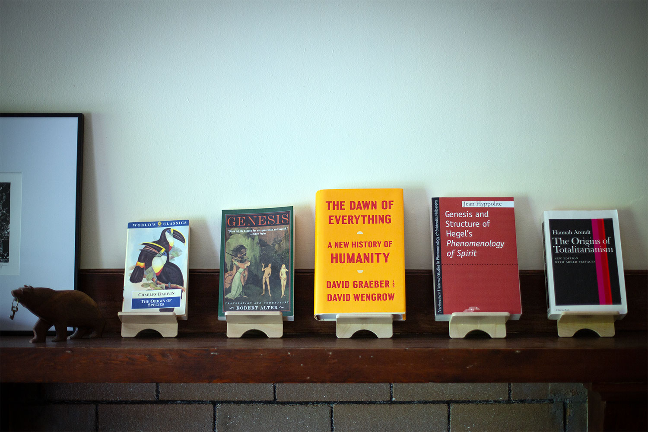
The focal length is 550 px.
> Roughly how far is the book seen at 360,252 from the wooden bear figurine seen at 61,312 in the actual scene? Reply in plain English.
Just about 54.4 cm.
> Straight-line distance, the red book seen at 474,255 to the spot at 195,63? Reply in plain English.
About 67.4 cm.
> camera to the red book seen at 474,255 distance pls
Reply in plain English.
I'd estimate 102.7 cm.
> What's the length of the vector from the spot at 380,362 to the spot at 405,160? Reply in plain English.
I'd say 40.8 cm.
